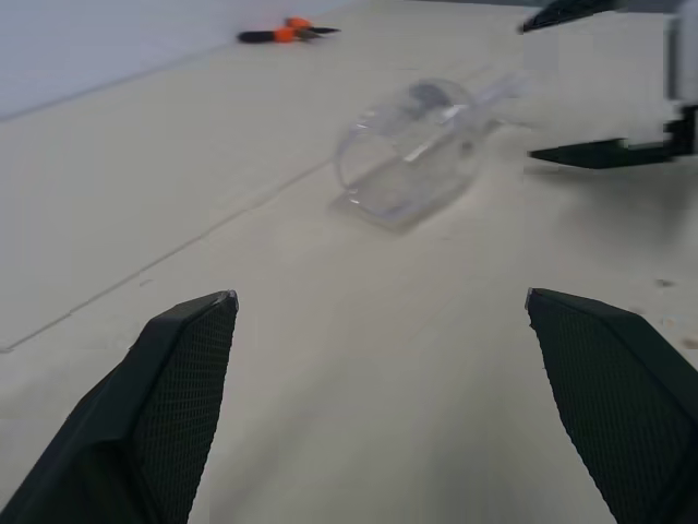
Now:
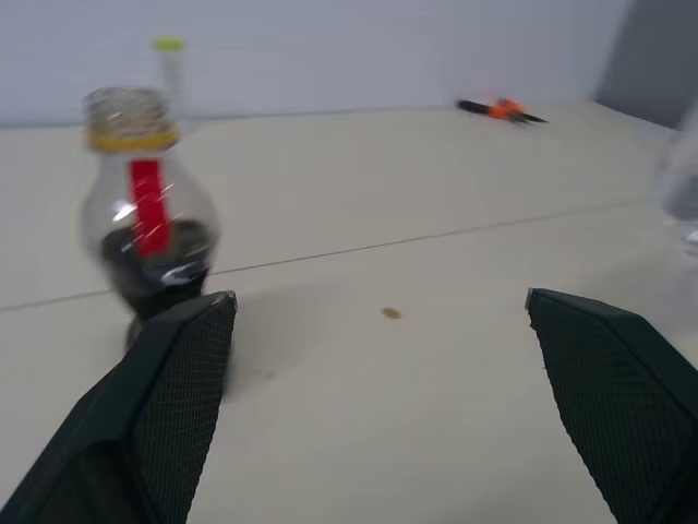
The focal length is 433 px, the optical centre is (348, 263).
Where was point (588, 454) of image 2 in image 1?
on the gripper
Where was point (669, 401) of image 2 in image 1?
on the gripper
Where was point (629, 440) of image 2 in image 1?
on the gripper
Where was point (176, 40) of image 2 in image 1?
out of view
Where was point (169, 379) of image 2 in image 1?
on the gripper
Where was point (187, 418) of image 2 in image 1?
on the gripper
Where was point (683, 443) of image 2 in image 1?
on the gripper
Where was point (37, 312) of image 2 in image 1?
out of view
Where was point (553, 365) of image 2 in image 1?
on the gripper
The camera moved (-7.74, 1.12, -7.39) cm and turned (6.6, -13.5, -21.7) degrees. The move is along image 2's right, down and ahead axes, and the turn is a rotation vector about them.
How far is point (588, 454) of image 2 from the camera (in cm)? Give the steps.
Match in image 1: it moves with the camera, so can't triangulate
Depth: about 7.8 cm
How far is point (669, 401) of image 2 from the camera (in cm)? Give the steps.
Match in image 1: it moves with the camera, so can't triangulate
Depth: about 6.0 cm
